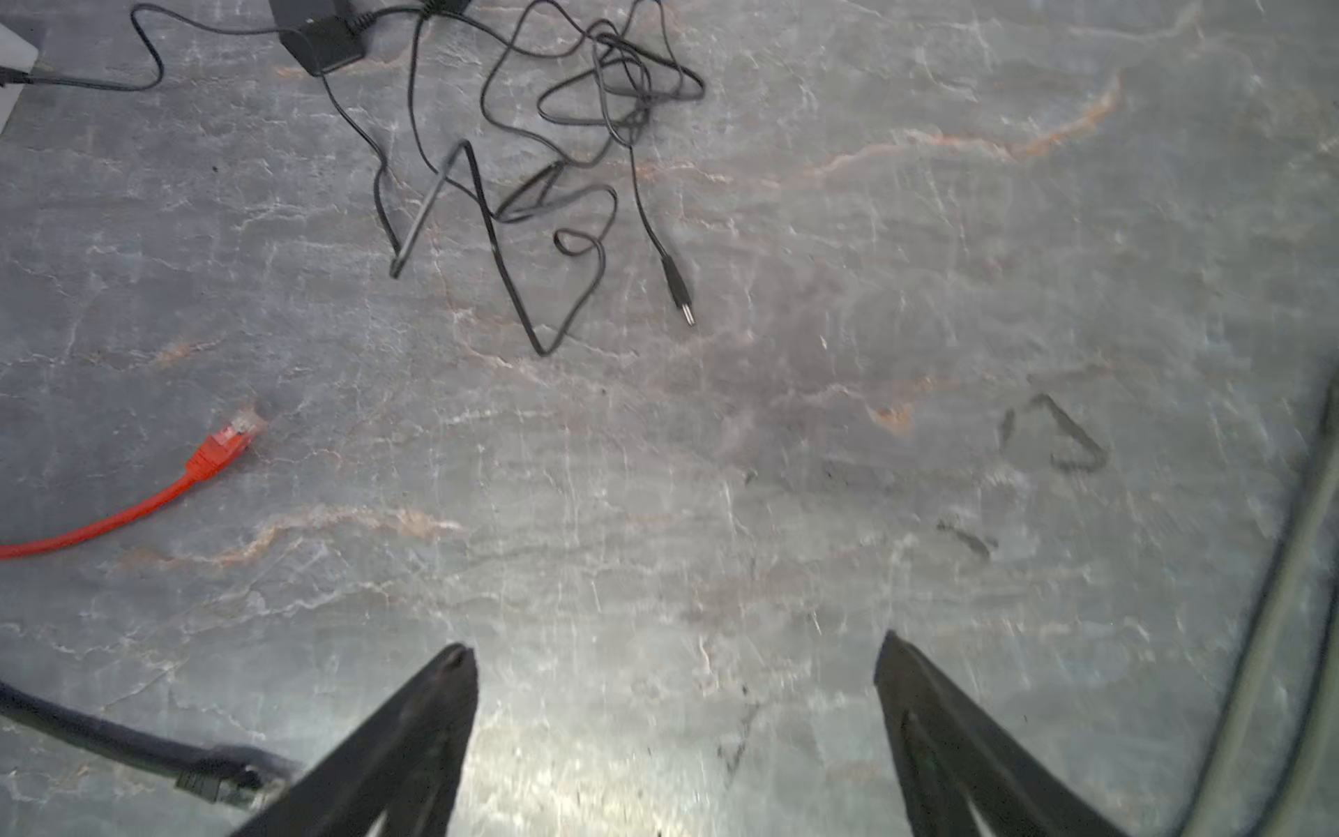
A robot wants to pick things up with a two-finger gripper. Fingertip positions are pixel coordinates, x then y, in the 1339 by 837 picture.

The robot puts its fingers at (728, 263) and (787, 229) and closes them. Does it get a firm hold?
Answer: No

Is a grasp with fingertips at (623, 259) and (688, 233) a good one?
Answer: Yes

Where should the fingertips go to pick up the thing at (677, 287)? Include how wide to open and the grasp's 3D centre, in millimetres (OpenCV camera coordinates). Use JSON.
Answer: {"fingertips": [[640, 279], [695, 257]], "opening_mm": 31, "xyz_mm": [-5, -66, 248]}

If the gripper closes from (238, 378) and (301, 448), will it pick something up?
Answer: No

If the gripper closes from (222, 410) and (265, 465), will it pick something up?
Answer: Yes

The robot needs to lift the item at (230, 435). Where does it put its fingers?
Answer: [[200, 437], [236, 490]]

